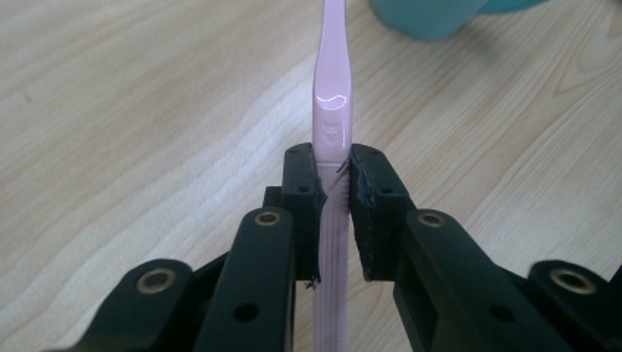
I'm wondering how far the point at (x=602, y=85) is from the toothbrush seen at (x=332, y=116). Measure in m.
0.249m
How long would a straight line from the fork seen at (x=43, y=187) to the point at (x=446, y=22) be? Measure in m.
fork not found
